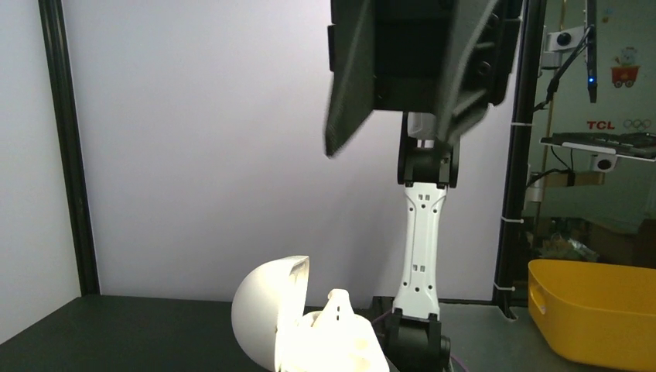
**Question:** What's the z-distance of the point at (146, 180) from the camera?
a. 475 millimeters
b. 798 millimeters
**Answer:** b.

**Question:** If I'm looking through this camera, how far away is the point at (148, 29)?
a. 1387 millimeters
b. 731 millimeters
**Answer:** b.

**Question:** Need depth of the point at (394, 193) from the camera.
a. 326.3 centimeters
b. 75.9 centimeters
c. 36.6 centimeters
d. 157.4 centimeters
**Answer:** b.

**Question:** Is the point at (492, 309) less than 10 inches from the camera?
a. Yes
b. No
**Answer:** b.

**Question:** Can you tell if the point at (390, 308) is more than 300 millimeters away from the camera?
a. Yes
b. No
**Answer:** a.

